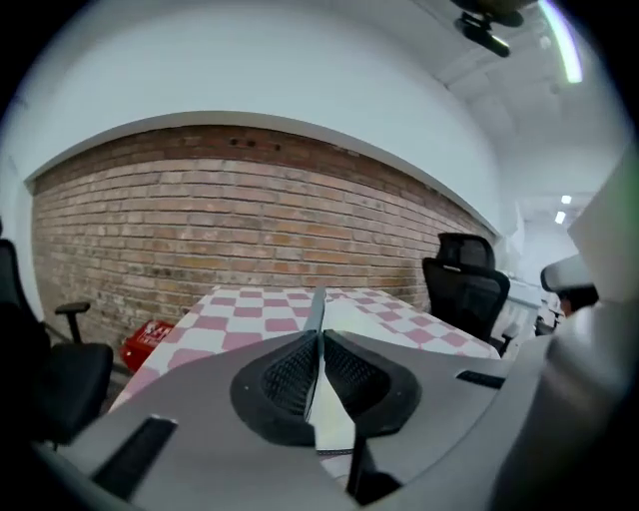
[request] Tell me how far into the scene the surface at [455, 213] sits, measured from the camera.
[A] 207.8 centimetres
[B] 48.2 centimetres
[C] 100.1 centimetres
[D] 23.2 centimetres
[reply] C
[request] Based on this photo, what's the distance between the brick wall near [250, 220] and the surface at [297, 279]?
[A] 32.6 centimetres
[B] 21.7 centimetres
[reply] A
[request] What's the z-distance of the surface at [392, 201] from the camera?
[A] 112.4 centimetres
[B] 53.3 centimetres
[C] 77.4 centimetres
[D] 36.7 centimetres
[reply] C
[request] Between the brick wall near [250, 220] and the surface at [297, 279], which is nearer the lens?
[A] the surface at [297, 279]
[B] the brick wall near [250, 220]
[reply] B
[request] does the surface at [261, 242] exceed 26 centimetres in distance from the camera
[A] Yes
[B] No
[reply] A
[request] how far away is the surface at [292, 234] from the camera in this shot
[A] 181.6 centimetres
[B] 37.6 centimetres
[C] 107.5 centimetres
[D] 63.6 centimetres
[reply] D
